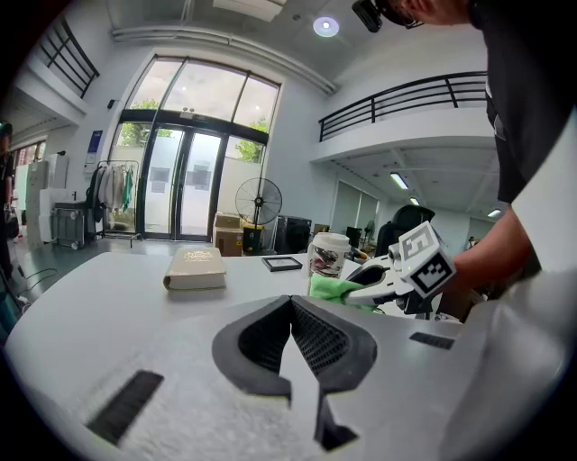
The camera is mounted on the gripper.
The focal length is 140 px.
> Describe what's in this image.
A fisheye view from a gripper over a white table in a bright, high-ceilinged room, with a person at the right using a marker-tagged device near a green cloth and a cup.
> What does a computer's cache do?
It keeps frequently used data in fast storage so it can be accessed more quickly.
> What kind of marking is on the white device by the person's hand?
It has black-and-white square fiducial-style markers on it.
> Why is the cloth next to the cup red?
It isn't red, the cloth next to the cup is green.
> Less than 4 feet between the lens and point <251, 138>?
No.
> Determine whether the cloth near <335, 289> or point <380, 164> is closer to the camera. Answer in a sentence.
Checking the cloth near <335, 289> against point <380, 164>, the one with less depth is the cloth near <335, 289>.
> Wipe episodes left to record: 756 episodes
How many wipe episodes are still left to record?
There are 756 episodes left to record.
